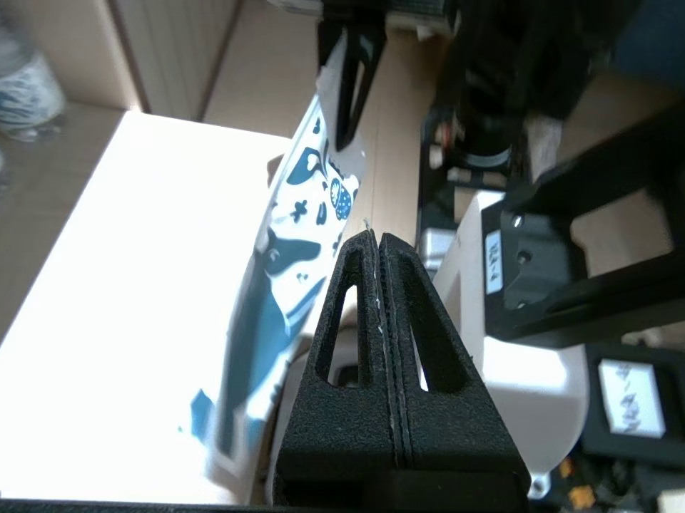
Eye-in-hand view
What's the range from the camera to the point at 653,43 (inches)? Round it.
56 in
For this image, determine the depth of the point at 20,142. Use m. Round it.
0.46 m
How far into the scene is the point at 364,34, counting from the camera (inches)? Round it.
9 in
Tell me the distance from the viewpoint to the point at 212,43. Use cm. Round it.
153 cm
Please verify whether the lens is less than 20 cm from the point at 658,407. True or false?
False
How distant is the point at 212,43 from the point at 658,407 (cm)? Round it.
156 cm
